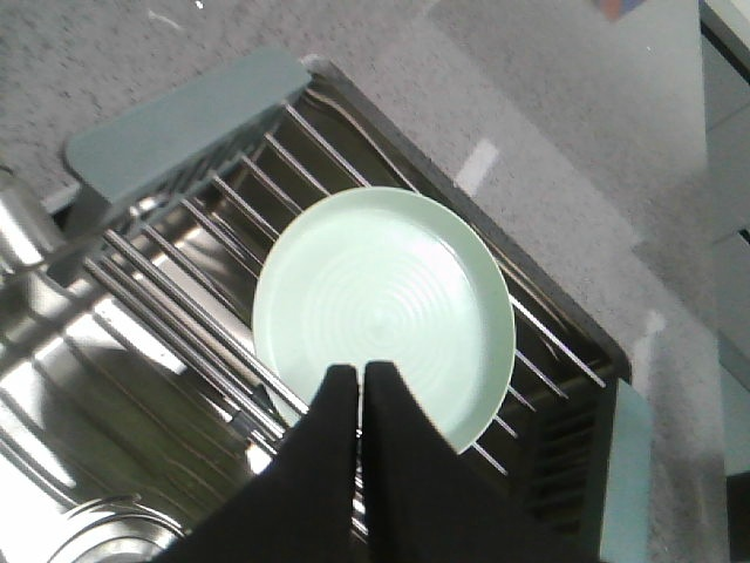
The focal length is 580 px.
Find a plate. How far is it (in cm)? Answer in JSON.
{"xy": [379, 275], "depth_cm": 40.3}
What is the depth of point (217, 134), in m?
0.331
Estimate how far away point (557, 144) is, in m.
0.596
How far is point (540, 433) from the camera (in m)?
0.450
